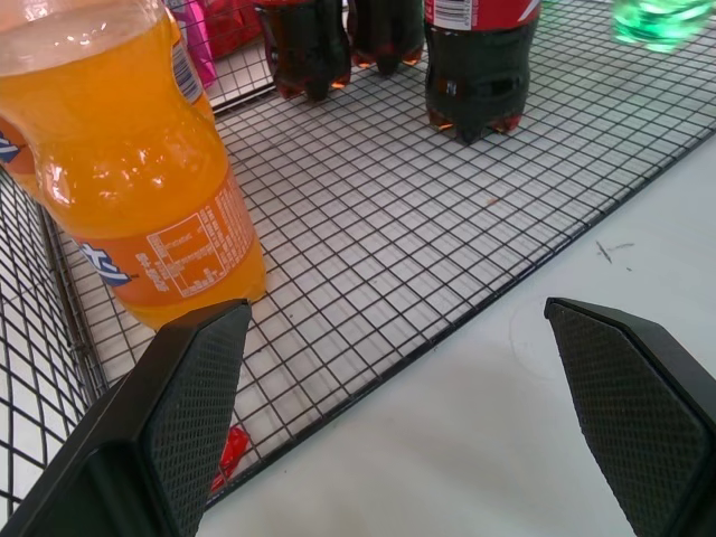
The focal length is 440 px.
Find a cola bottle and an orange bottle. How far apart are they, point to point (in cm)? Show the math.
Cola bottle: at (478, 60), depth ≈ 23.4 cm
Orange bottle: at (123, 168), depth ≈ 13.9 cm
Offset across the image ≈ 16.0 cm
Depth offset = 23.4 − 13.9 = 9.5 cm
Straight-line distance = √(offset across the image² + depth offset²) = √(16.0² + 9.5²) = 18.6 cm
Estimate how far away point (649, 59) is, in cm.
31.5
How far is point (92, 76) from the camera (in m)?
0.122
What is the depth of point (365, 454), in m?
0.152
